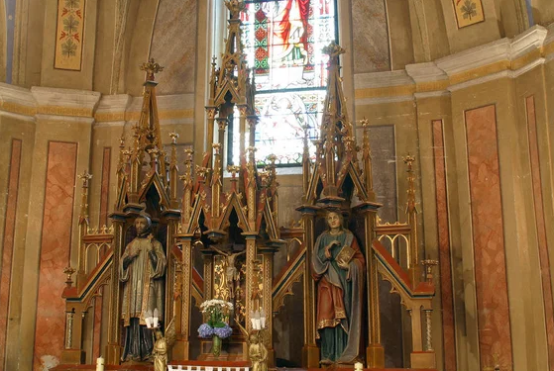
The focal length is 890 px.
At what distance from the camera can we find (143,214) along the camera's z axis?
461 inches

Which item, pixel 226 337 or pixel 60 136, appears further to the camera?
pixel 60 136

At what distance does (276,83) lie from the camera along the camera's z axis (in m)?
14.2

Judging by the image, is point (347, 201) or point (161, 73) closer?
point (347, 201)

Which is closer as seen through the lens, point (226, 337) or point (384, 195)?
point (226, 337)

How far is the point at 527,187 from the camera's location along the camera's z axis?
453 inches

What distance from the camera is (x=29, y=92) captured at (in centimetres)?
1323

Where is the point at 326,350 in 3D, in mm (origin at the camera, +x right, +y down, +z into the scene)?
(615, 2054, 11023)

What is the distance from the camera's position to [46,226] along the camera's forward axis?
12.8 meters

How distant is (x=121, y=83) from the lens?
555 inches

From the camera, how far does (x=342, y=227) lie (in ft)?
37.6

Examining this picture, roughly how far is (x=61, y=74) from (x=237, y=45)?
324 cm

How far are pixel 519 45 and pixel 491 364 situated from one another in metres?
4.23

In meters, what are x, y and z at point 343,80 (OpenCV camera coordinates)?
(1.02, -1.61, 13.63)

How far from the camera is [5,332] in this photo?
12302 mm

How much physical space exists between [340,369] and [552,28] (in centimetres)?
516

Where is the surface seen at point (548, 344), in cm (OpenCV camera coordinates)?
(332, 195, 1085)

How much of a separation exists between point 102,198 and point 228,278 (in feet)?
9.92

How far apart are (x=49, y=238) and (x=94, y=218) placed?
83 cm

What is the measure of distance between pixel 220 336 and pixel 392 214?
358 centimetres

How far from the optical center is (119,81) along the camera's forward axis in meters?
14.1
